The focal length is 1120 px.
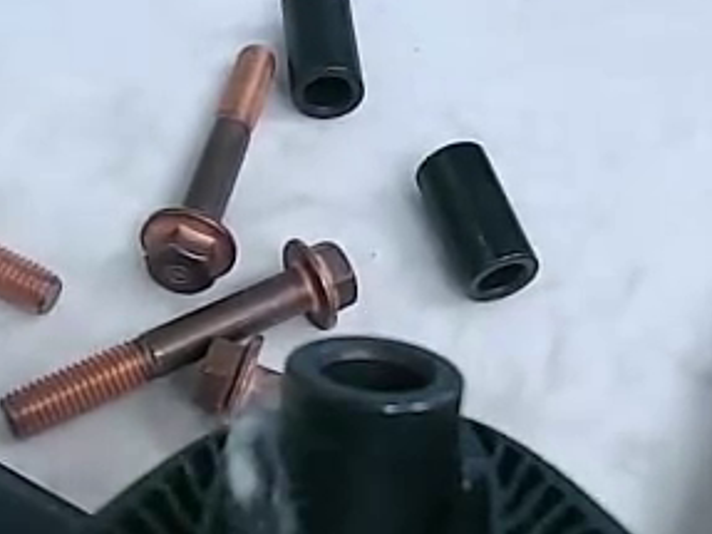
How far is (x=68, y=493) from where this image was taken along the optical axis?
22.1cm

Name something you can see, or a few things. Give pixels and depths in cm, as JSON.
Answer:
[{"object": "black sleeve", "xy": [351, 515], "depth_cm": 11.9}]

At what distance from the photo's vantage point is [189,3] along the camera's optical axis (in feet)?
1.009

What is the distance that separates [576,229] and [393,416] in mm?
176

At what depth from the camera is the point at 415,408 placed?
0.380 ft

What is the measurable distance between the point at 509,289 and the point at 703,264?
56 mm

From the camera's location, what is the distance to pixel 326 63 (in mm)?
279

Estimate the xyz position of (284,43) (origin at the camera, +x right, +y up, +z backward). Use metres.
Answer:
(-0.019, 0.060, -0.304)

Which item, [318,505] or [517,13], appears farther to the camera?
[517,13]

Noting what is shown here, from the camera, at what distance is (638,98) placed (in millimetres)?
314

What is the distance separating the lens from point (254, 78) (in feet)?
0.927

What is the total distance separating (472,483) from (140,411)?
0.125 m

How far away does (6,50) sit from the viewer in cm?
28.6

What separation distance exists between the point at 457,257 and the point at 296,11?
8.2cm

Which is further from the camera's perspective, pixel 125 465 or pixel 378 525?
pixel 125 465

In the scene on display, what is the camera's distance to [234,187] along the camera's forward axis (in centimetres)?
27.3

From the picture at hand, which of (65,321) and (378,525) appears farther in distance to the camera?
(65,321)

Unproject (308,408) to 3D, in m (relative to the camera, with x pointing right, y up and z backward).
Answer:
(-0.005, -0.015, -0.118)
